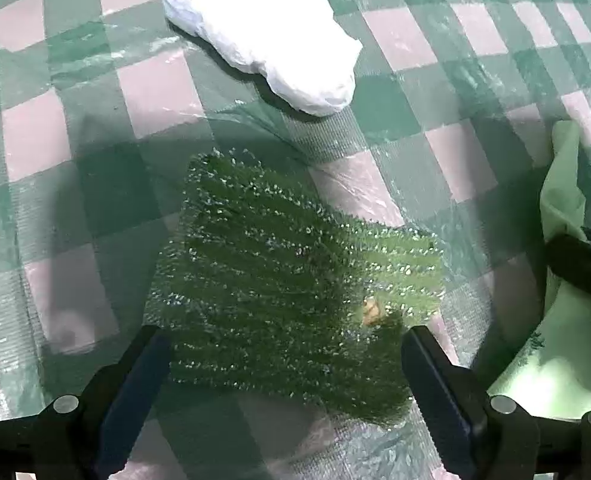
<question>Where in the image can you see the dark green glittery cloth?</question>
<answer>column 285, row 289</answer>
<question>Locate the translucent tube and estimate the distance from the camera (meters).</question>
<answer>Translucent tube not visible</answer>
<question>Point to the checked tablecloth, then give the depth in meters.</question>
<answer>column 465, row 26, 0.164m</answer>
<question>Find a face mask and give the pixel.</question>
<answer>Face mask not visible</answer>
